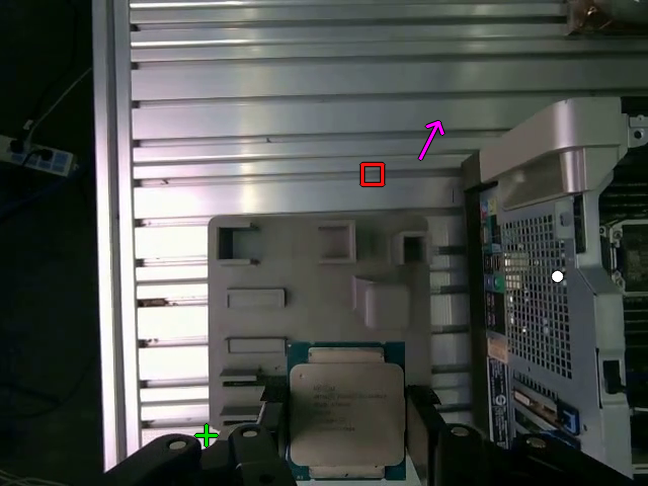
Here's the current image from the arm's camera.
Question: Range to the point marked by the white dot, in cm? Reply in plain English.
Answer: About 27.2cm from the camera.

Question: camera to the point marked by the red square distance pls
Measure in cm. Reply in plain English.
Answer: It's 40.5cm away.

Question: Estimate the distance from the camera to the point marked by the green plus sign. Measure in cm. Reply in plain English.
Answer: Roughly 39.0cm.

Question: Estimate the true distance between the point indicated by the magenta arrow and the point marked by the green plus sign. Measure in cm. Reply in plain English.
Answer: I'd say 39.0cm.

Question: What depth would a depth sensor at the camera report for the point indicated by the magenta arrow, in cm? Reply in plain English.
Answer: 40.7cm, roughly.

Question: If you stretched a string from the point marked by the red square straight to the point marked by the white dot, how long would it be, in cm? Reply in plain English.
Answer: ~19.7cm

